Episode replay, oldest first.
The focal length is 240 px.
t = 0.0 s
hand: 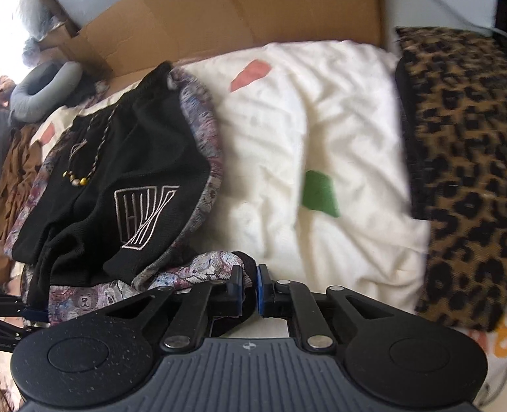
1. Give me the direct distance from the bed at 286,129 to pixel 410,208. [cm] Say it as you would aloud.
fifteen centimetres
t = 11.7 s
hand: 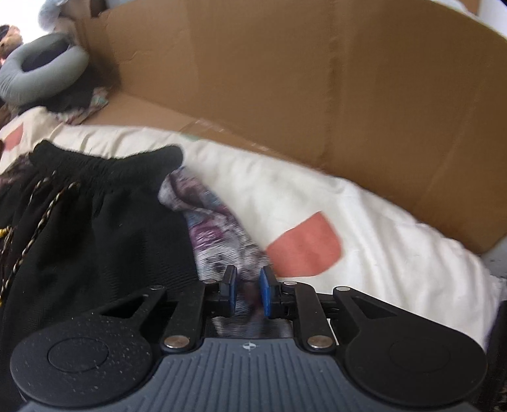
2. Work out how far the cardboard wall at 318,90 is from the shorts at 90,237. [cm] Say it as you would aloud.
twenty-four centimetres
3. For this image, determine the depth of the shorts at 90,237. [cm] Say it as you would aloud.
seventeen centimetres
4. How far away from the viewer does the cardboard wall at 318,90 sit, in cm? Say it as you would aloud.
twenty-one centimetres
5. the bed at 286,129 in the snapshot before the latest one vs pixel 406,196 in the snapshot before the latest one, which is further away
the bed at 286,129 in the snapshot before the latest one
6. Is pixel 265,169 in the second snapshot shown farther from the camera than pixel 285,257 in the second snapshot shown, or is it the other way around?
pixel 265,169 in the second snapshot shown
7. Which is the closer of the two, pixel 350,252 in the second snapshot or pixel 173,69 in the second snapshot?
pixel 350,252 in the second snapshot
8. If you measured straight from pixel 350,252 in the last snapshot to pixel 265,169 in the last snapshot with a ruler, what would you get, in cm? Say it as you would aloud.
twelve centimetres
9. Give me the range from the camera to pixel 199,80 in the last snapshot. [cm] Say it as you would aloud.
thirty centimetres
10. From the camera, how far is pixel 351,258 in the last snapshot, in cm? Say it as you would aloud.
eighteen centimetres
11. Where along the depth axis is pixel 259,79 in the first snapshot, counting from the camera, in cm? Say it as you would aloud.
thirty-two centimetres
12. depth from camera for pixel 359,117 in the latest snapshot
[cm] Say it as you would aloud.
twenty centimetres
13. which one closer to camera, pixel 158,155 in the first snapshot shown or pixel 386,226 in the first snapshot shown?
pixel 386,226 in the first snapshot shown
